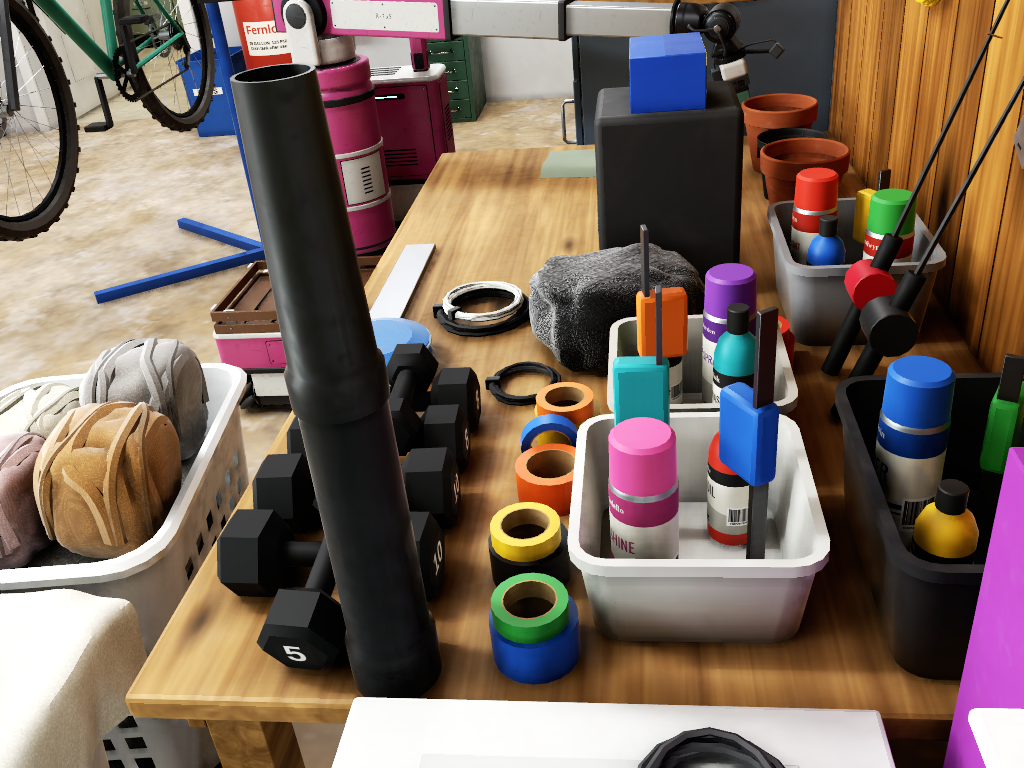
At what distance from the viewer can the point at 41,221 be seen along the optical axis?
2.602 meters

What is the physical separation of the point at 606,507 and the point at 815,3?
5.621ft

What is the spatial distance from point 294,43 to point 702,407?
176.4 centimetres

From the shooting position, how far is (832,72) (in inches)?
92.34

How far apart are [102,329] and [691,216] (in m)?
2.261

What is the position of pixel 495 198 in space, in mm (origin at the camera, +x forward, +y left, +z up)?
(2048, 36, 402)

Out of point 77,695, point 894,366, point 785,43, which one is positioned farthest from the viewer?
point 785,43

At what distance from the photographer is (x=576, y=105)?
2469 mm

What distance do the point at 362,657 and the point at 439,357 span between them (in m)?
0.658

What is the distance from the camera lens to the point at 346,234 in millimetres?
668

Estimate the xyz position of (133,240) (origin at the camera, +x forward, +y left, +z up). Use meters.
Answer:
(3.778, 1.513, 0.574)

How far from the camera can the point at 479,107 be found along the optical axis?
5009mm

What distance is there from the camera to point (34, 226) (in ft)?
8.428

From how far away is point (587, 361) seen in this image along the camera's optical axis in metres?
1.325

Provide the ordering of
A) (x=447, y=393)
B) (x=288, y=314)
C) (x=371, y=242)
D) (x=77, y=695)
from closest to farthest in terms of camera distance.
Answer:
(x=288, y=314)
(x=77, y=695)
(x=447, y=393)
(x=371, y=242)

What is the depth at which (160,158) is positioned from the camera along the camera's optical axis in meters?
4.836

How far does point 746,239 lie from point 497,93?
12.410 feet

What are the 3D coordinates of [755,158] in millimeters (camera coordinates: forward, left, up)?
(2022, -521, 482)

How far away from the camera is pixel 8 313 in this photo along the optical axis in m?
3.241

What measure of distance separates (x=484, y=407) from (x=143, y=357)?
21.98 inches

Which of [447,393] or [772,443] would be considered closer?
[772,443]

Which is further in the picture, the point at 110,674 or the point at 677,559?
the point at 110,674
